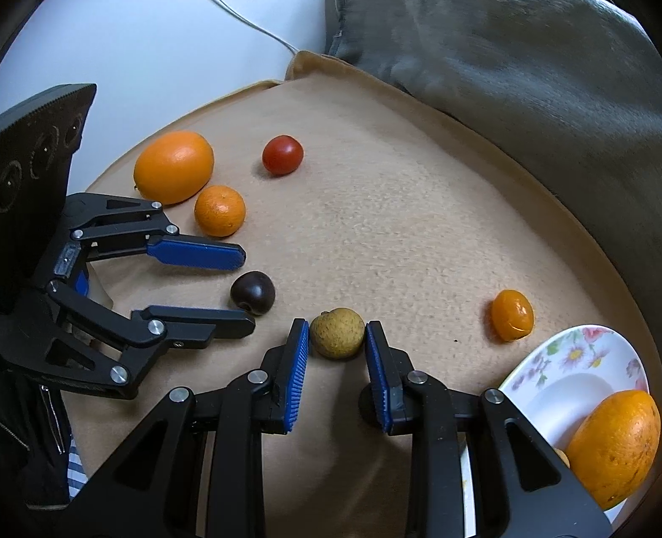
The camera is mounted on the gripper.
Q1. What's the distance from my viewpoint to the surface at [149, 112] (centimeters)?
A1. 23.4

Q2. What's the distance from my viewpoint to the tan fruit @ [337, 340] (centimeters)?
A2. 10.9

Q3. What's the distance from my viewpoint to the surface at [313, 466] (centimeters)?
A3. 9.7

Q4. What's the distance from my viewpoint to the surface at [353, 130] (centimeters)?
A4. 21.4

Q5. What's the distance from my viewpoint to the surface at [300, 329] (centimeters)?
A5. 10.9

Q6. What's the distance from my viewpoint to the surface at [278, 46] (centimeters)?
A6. 25.2

